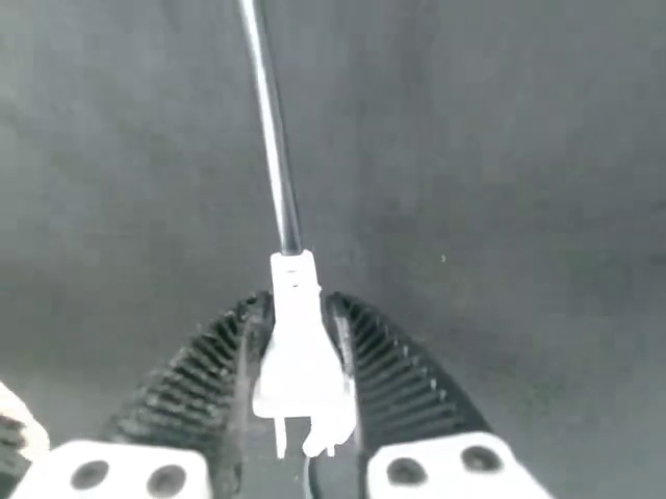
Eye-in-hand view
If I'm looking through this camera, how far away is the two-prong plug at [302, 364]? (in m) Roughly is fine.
The depth is 0.11 meters.

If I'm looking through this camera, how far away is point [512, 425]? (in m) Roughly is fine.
The depth is 0.17 meters.

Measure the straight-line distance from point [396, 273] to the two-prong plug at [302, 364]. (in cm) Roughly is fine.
Somewhere around 5 centimeters.

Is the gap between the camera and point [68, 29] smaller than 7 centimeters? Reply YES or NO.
NO

